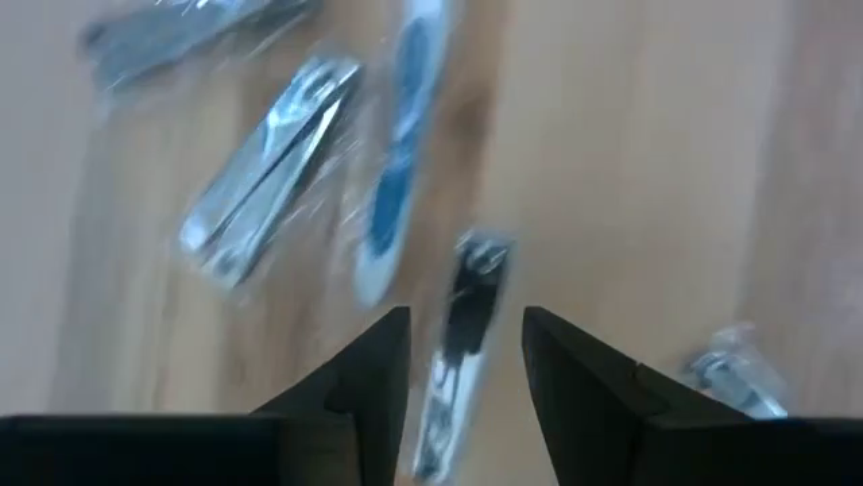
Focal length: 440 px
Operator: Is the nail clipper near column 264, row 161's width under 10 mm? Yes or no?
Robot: no
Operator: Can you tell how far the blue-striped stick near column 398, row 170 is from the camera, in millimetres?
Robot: Close to 139 mm.
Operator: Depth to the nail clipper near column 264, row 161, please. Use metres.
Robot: The camera is 0.140 m from the nail clipper near column 264, row 161.
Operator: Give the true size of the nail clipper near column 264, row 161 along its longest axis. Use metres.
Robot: It measures roughly 0.082 m.
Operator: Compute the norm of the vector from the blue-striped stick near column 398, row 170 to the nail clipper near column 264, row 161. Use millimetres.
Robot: Approximately 43 mm.
